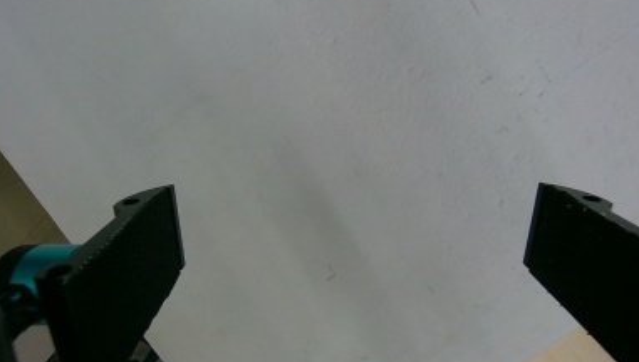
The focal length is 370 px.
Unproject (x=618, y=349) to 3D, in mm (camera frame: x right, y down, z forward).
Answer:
(55, 31, 69)

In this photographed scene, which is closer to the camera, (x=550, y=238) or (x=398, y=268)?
(x=550, y=238)

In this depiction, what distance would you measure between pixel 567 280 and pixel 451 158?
0.371ft

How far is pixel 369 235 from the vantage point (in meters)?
0.189

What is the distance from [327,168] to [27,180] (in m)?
0.150

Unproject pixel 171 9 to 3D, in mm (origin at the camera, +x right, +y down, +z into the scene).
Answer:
(-72, -84, 175)

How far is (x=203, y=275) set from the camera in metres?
0.187

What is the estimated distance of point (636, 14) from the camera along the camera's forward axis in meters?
0.187

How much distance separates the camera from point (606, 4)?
0.609 feet

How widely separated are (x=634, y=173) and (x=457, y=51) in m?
0.115

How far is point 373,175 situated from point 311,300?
73 millimetres

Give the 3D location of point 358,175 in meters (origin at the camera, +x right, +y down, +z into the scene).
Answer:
(0.019, -0.003, 0.186)

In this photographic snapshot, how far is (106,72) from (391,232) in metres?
0.164

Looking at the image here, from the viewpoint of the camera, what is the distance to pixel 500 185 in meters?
0.191

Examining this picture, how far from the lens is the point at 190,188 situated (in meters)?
0.183

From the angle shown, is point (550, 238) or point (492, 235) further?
point (492, 235)

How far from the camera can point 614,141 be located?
19.1 cm

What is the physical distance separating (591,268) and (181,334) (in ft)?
0.594

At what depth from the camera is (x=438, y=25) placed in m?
0.182

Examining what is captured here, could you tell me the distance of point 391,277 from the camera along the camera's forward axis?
0.192 metres
